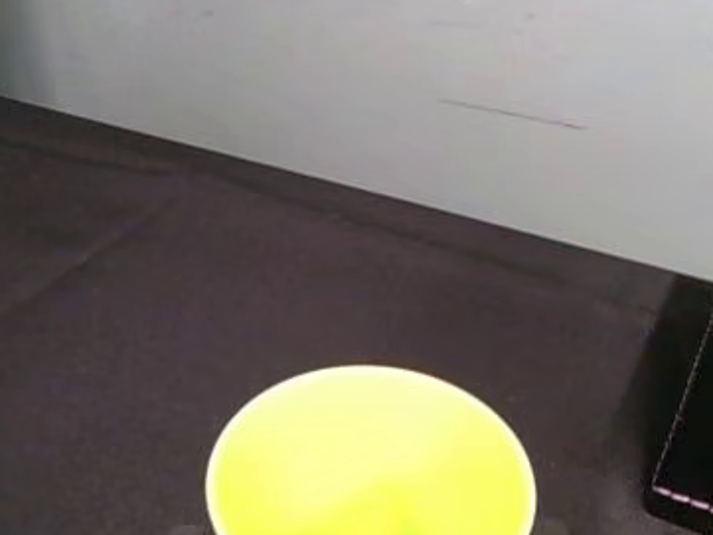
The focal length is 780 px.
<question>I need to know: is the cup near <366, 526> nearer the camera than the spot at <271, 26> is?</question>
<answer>yes</answer>
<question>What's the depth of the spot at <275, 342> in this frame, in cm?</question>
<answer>Somewhere near 31.2cm.</answer>
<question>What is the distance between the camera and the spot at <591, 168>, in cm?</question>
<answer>Its depth is about 62.6cm.</answer>
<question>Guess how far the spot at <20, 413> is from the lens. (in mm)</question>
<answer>Roughly 274mm from the viewpoint.</answer>
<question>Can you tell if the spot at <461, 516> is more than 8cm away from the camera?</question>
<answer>yes</answer>
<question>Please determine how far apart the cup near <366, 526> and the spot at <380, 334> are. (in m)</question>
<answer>My estimate is 0.134m.</answer>
